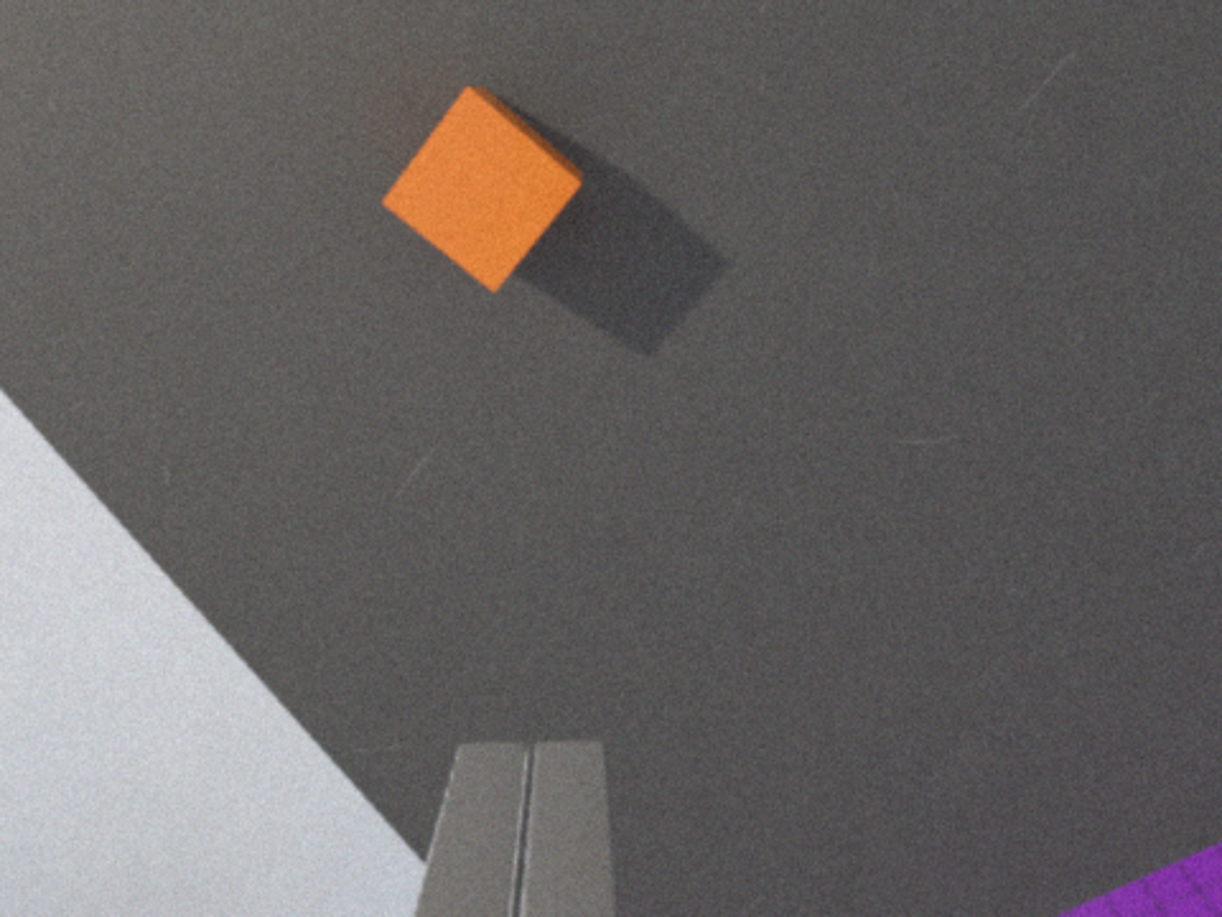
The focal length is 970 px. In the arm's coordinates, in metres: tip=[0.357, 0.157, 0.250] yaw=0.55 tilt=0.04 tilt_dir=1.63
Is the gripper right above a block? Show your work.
Block: at (484, 187)
Going straight down, the gripper lands at: (564, 371)
Error right in the picture ≈ -0.015 m
Error up in the picture ≈ 0.054 m
Picture right, in the arm's axes = (cos(yaw), sin(yaw)) = (cos(0.55), sin(0.55)) = (0.853, 0.523)
Picture up, in the arm's axes = (-sin(yaw), cos(yaw)) = (-0.523, 0.853)
Move = error right × picture right + error up × picture up = -0.015 × (0.853, 0.523) + 0.054 × (-0.523, 0.853) = (-0.041, 0.038) m
New position = tip + move = (0.357, 0.157) + (-0.041, 0.038) = (0.316, 0.195) m
Distance to move = √((-0.041)² + 0.038²) = 0.056 m
Lined up (within 0.02 m)? 0.056 ≥ 0.02, so no
